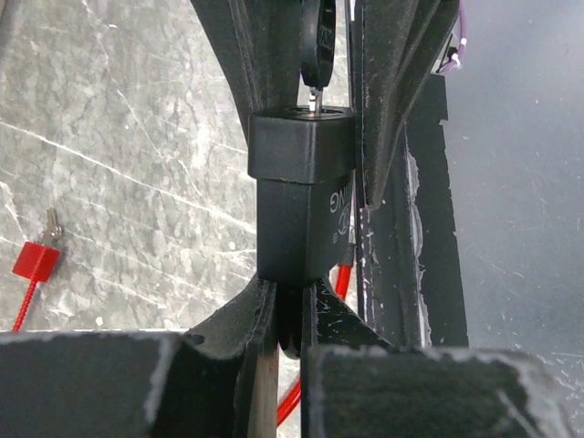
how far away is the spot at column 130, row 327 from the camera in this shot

Around 0.382 meters.

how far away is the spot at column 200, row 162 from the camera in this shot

Around 0.435 meters.

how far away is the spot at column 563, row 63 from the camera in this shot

Around 0.553 meters.

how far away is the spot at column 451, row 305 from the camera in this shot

Around 0.429 meters.

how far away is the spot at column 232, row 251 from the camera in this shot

Around 0.415 meters.

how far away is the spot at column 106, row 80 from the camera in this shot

Around 0.444 meters.

